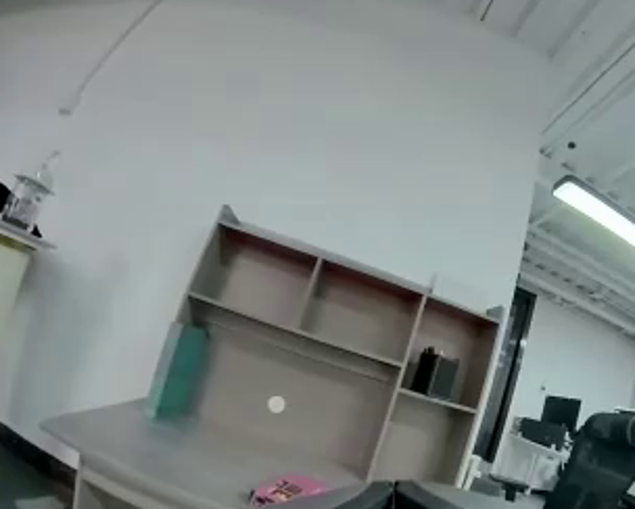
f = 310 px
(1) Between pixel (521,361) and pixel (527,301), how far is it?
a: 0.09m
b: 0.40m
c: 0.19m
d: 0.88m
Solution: d
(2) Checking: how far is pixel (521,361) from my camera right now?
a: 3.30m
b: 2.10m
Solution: a
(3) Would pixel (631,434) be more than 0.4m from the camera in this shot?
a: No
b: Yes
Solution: b
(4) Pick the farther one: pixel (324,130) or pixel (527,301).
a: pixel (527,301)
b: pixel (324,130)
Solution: a
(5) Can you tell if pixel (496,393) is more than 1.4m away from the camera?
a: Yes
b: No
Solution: a
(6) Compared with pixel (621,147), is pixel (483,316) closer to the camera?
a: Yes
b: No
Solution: a
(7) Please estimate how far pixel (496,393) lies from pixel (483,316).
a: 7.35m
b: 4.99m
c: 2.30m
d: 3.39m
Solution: d
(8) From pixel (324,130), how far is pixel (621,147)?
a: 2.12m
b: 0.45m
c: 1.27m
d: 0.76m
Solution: a
